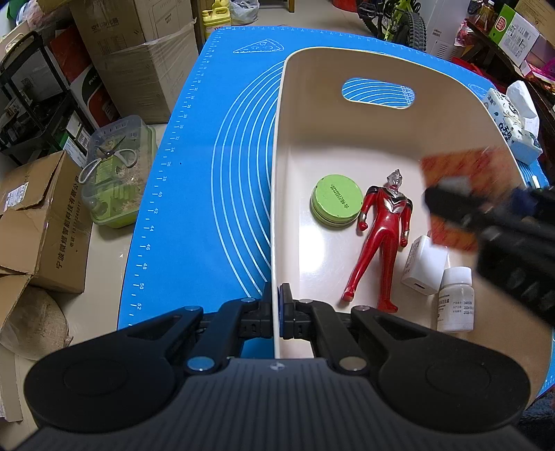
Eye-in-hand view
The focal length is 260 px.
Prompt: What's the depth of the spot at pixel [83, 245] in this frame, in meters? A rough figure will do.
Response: 0.64 m

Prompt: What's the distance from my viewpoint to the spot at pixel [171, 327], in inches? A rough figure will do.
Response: 3 in

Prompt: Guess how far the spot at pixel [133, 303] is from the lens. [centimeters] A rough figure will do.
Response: 21 cm

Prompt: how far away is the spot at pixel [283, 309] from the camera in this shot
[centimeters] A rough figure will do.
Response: 11 cm

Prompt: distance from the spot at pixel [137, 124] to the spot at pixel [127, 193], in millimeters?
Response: 219 mm

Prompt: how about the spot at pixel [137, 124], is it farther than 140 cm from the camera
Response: no

